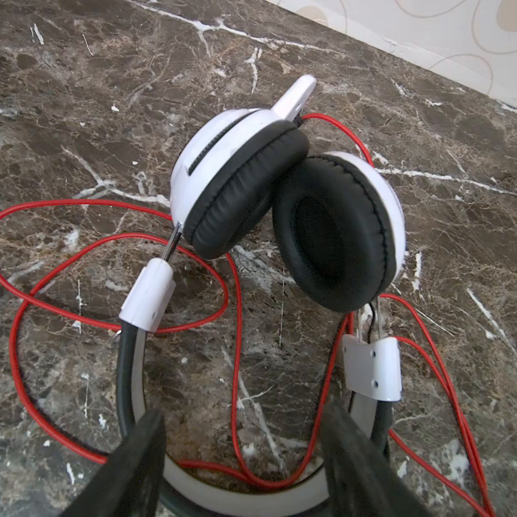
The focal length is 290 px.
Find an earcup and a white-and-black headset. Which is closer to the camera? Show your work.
Earcup: pixel (333, 232), depth: about 17.7 cm
White-and-black headset: pixel (247, 169), depth: about 15.0 cm
Comparison: 15.0 < 17.7
Closer: white-and-black headset
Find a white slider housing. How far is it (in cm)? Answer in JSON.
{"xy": [149, 297], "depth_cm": 15.0}
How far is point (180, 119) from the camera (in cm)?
27.1
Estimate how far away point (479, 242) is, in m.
0.303
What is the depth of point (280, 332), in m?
0.220
